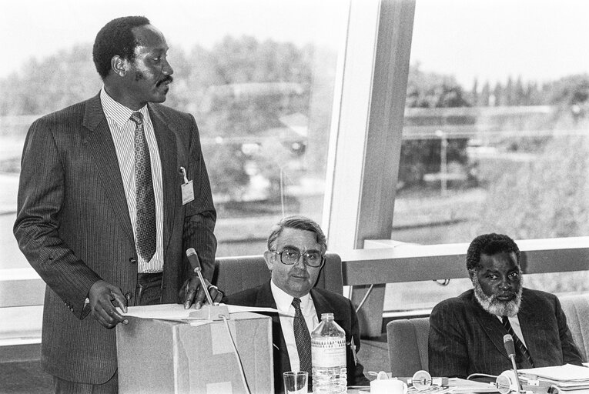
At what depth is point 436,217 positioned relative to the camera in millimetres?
12914

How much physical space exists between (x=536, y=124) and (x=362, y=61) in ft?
8.41

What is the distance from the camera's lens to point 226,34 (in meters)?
11.0

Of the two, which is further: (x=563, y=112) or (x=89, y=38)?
(x=563, y=112)

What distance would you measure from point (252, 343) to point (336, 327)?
1054 millimetres

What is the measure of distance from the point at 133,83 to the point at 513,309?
236 cm

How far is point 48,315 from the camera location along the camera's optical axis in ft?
16.4

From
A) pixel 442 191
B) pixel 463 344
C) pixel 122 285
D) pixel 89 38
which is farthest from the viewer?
pixel 442 191

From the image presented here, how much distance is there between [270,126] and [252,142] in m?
0.16

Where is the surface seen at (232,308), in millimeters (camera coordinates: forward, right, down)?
(4145, -146, 263)

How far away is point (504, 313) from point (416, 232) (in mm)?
5937

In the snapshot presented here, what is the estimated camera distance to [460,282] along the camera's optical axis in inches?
522

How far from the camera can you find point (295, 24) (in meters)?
11.3

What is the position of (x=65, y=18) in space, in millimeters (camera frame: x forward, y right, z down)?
(10305, -1343, -1052)

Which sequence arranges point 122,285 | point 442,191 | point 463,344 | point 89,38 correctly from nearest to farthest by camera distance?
point 122,285, point 463,344, point 89,38, point 442,191

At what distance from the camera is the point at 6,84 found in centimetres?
1033

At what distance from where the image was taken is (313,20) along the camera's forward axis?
11344 millimetres

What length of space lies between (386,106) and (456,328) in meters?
4.56

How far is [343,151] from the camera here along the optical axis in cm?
1163

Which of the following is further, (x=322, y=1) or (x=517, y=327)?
(x=322, y=1)

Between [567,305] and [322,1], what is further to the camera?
[322,1]

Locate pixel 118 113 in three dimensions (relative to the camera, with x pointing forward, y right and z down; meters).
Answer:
(5.06, -0.51, -0.24)

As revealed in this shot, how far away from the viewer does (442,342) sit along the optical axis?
21.6 feet
